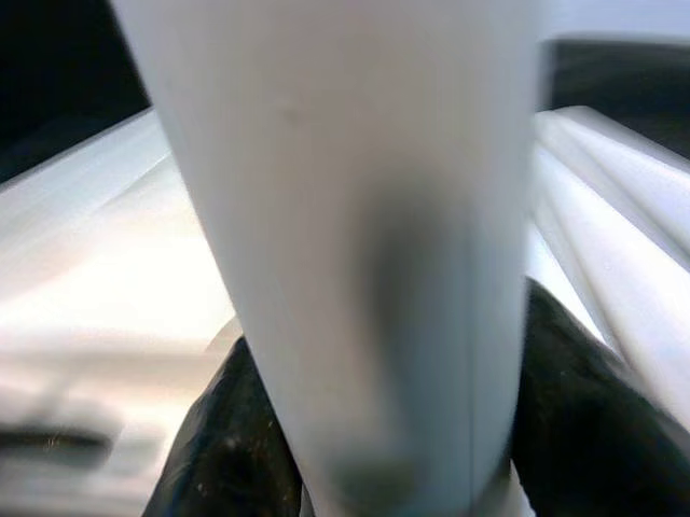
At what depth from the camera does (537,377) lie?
60 millimetres

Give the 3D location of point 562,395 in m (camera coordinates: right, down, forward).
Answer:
(0.029, 0.019, 0.058)

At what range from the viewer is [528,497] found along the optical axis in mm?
65

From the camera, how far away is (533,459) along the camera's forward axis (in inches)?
2.46

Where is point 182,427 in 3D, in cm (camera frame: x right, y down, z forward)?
(-2.3, 2.5, 6.1)

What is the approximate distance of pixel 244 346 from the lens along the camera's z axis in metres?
0.068

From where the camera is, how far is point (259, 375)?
0.212 feet

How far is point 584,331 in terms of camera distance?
6.6 centimetres

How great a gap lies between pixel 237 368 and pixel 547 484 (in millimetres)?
48

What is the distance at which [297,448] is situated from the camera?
6.2 centimetres

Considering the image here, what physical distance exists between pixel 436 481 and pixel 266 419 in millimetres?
25

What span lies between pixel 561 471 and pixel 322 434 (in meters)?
0.033

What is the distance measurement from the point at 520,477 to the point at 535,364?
19 mm

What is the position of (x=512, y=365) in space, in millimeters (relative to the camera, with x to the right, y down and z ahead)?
(23, 16, 60)

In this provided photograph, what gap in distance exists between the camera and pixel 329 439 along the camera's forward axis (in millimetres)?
58

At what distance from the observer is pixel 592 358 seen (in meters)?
0.060
